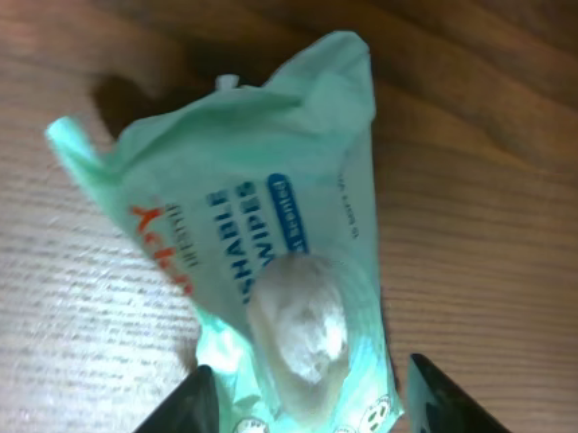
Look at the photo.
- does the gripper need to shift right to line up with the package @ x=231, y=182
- no
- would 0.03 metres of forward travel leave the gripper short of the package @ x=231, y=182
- no
